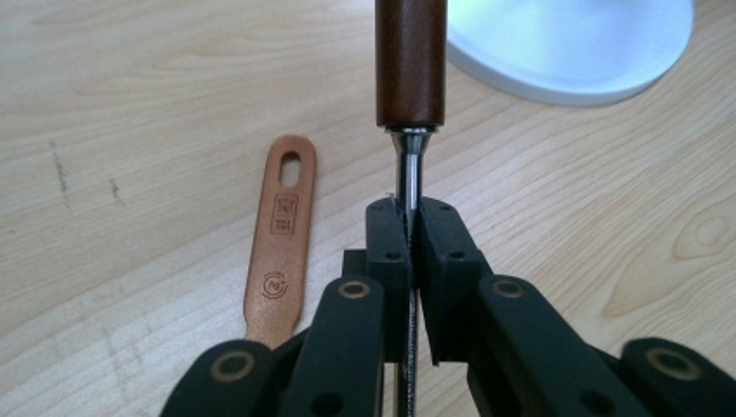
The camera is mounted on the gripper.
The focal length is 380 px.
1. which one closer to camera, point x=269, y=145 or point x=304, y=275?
point x=304, y=275
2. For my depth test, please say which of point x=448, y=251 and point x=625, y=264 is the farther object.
point x=625, y=264
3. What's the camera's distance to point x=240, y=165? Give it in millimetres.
194
